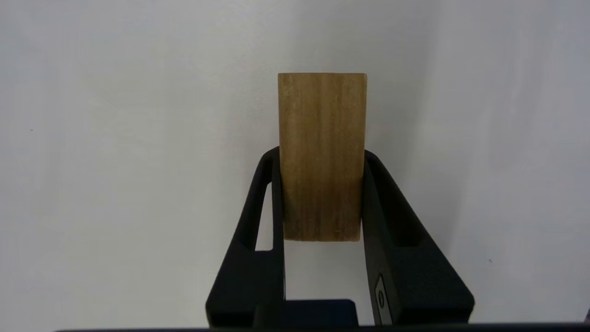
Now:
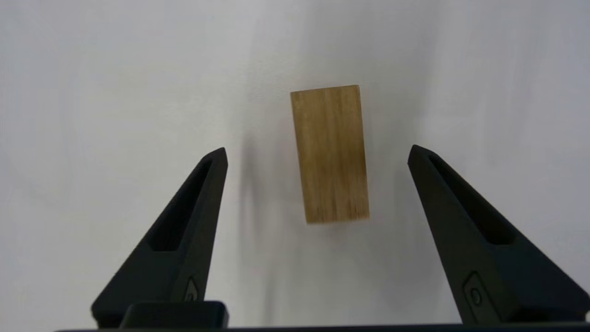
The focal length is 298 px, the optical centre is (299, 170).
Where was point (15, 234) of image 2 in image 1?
out of view
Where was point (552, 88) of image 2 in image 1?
[543, 73]
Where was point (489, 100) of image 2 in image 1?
[475, 85]
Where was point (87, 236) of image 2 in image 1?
[38, 227]
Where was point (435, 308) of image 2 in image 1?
hidden
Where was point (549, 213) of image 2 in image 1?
[533, 207]
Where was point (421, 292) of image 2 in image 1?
hidden
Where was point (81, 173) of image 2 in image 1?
[27, 158]
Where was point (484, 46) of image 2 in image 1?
[472, 24]
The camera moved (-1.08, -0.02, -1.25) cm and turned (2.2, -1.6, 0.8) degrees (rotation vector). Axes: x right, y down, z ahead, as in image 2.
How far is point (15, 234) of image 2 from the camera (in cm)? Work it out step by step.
Match in image 1: out of view, so can't triangulate
Depth ~ 17.0 cm
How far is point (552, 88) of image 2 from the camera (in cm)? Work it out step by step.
Match in image 1: (543, 73)
Lens distortion: small
Corrected for the turn = (543, 73) rotated by (-2.2, 1.6, -0.8) degrees = (553, 80)
Parallax in y = 80 - 88 = -8 px, too small to triangulate
Depth ~ 14.7 cm
